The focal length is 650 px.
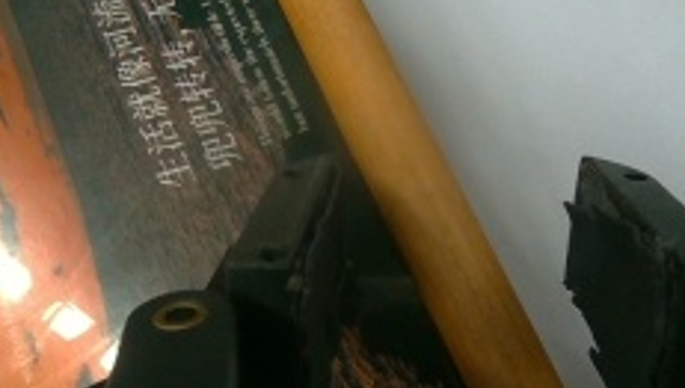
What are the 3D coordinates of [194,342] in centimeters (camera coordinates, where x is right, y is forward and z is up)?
(-1.4, 6.5, -1.5)

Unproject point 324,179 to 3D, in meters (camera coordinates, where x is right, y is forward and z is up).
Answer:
(-0.002, 0.091, 0.002)

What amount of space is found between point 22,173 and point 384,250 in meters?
0.069

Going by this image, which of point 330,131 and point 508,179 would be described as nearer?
point 330,131

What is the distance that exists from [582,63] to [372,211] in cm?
8.3

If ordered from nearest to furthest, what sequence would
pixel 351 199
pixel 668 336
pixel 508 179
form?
1. pixel 668 336
2. pixel 351 199
3. pixel 508 179

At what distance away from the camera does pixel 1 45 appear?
0.422 feet

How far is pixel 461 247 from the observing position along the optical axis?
109mm

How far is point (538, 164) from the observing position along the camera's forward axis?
0.146 meters

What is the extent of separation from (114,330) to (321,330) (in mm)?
48

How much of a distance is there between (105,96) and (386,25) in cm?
8.0

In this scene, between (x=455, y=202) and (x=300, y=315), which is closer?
(x=300, y=315)

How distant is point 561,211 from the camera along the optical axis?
0.460 feet

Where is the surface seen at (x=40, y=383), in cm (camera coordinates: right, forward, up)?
(-4.7, 10.6, -3.0)

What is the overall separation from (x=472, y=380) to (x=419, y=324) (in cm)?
1.3

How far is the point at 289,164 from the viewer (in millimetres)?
106

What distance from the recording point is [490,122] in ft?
0.505

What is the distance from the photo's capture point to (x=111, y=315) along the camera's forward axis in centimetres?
11.5

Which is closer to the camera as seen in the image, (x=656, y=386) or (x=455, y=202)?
(x=656, y=386)

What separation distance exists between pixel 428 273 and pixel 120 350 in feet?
0.189

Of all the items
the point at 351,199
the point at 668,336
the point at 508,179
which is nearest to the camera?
the point at 668,336

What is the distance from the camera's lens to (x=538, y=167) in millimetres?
146

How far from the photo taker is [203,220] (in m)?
0.117
